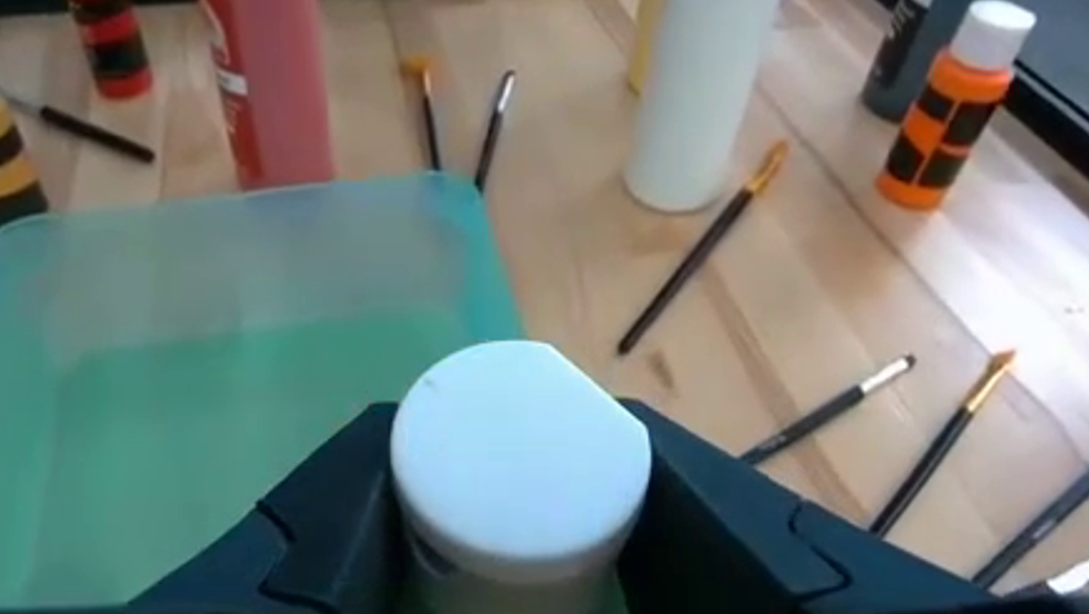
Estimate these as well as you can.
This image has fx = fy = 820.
Say the depth of the white cap located at [995, 26]. Measure in centimetres. Reply in plain English. Answer: The white cap located at [995, 26] has a depth from the camera of 35.2 centimetres.
Tell me if the white cap located at [995, 26] is wider than 1 centimetre. (Y/N) Answer: Y
